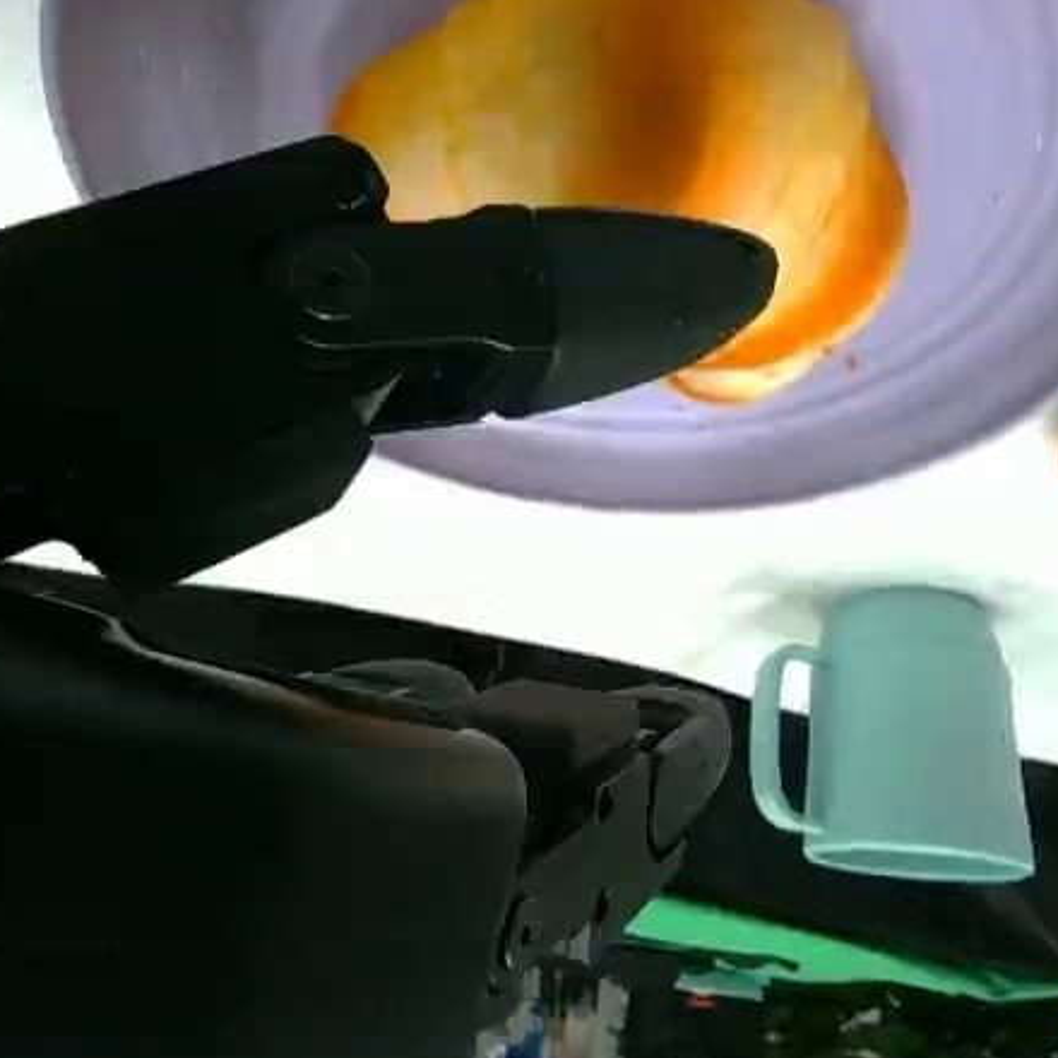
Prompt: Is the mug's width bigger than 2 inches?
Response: Yes.

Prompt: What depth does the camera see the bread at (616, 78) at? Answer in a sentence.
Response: The depth is 5.2 inches.

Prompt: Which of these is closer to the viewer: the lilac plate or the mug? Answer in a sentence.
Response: The lilac plate is closest.

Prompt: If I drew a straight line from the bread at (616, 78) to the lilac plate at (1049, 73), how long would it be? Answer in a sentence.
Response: The distance is about 2.9 inches.

